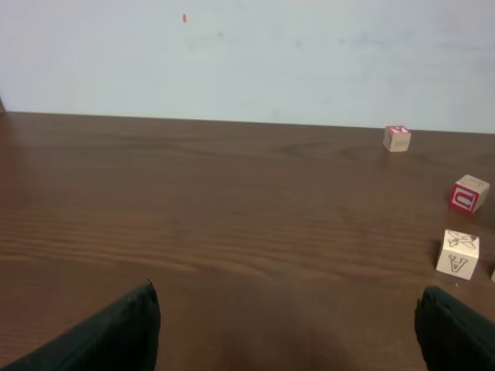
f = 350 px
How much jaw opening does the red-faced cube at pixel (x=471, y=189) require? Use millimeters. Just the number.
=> 34
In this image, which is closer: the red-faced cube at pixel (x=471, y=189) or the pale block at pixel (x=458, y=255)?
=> pale block
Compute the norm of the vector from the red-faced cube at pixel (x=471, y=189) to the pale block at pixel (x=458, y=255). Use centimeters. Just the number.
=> 11.2
